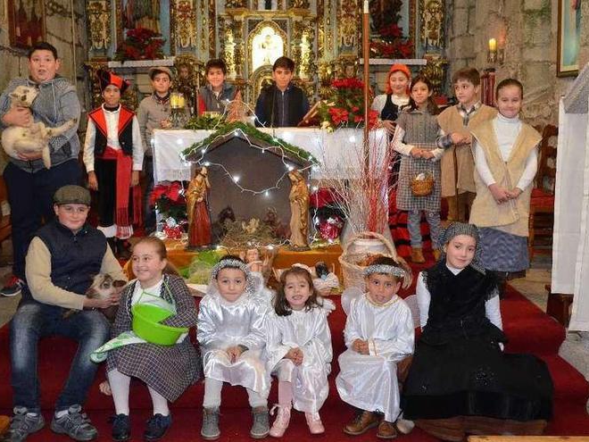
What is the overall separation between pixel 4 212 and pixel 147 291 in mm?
4912

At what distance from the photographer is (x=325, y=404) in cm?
415

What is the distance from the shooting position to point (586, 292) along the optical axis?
4.01 metres

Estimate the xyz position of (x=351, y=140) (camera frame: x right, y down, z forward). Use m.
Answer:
(0.46, -0.65, 5.98)

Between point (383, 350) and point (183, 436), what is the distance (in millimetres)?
1135

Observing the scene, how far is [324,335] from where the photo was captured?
401cm

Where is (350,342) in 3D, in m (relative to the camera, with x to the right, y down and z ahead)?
(0.30, 0.65, 3.97)

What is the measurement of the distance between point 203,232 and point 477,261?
2456 mm

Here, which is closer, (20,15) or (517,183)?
(517,183)

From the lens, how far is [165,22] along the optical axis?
11781mm

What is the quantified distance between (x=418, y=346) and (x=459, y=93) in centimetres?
231

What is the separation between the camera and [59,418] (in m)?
3.76

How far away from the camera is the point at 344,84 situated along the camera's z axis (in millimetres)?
6043

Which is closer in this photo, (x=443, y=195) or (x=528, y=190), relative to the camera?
(x=528, y=190)

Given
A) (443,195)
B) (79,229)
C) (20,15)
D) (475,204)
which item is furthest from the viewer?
(20,15)

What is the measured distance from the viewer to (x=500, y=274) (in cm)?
488

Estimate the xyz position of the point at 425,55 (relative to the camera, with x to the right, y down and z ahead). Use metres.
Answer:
(2.06, -2.61, 11.70)

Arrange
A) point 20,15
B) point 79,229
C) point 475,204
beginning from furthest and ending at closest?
point 20,15 → point 475,204 → point 79,229

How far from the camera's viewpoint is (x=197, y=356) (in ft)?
13.3

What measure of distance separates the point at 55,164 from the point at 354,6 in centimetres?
757

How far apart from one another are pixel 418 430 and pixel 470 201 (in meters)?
2.50

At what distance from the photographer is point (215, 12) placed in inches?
453

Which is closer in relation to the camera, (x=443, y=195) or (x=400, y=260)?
(x=400, y=260)
